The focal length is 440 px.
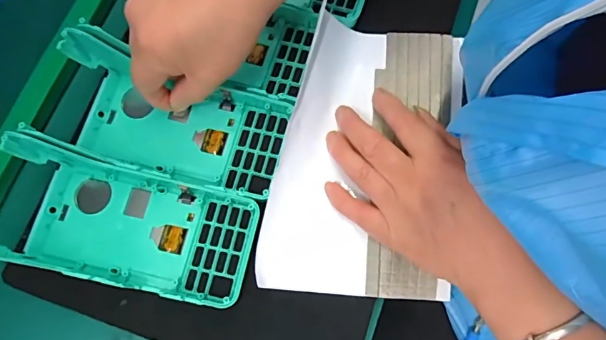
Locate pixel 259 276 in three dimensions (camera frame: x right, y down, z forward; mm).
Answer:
(-29, 71, 294)

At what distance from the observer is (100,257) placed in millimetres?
304

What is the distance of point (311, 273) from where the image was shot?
0.297 metres

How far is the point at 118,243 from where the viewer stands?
1.007ft

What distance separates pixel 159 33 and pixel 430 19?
21.1 centimetres

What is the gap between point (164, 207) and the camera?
31.2 centimetres

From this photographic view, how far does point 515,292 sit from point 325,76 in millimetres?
191

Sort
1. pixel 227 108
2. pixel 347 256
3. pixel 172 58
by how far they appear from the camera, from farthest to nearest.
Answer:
pixel 227 108 → pixel 347 256 → pixel 172 58

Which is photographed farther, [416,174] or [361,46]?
[361,46]

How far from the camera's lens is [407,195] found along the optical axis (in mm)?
279

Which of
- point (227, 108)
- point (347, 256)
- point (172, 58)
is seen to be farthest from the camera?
point (227, 108)

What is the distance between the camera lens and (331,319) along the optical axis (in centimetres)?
29.1

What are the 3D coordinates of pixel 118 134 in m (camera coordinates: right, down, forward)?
(-0.138, -0.026, 0.327)

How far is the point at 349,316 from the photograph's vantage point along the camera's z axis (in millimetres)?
291

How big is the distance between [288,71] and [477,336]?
25.4cm

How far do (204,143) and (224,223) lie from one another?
0.062m

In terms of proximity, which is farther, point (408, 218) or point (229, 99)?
point (229, 99)

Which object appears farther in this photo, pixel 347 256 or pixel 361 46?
pixel 361 46

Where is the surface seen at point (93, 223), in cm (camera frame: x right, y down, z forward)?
(-14.9, 3.8, 31.1)

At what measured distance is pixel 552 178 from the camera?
16.7cm

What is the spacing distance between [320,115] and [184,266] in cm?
14.3

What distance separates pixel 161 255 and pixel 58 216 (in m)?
0.083

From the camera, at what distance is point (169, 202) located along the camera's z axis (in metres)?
0.312
